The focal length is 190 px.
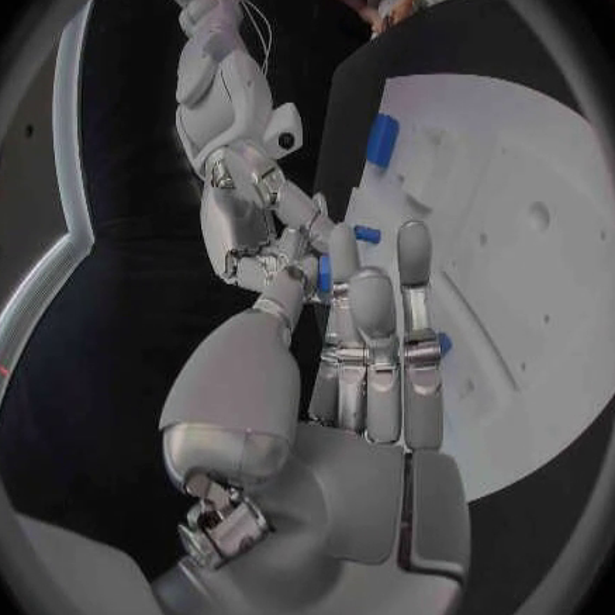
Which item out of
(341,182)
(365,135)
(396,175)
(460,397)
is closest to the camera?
(460,397)

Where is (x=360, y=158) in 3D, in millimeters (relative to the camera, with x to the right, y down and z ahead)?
(106, -236, 323)

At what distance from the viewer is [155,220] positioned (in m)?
1.029

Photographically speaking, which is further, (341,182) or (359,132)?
(341,182)

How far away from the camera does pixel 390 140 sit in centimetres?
21.1

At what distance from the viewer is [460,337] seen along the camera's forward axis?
135 mm

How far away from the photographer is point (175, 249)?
117.1 cm

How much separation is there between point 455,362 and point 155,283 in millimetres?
1430

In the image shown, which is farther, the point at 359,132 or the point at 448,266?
the point at 359,132

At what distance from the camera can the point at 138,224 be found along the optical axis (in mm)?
1023

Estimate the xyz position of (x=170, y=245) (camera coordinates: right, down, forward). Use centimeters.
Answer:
(-102.6, -38.0, 118.2)

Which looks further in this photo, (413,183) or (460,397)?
(413,183)

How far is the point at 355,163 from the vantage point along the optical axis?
1.136 ft

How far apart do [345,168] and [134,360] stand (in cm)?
112.8

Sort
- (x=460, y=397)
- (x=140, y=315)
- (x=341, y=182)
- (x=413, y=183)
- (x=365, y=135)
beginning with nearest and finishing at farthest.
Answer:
(x=460, y=397), (x=413, y=183), (x=365, y=135), (x=341, y=182), (x=140, y=315)

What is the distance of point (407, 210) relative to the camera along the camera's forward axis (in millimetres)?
208

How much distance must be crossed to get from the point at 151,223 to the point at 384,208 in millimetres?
1511

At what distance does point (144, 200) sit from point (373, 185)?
1.428 m

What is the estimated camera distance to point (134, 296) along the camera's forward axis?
906mm

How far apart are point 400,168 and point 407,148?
2.4 centimetres

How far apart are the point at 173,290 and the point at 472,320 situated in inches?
52.24

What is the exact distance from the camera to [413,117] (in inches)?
6.82

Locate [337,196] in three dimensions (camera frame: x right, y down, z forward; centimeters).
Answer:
(7.5, -22.4, 44.4)
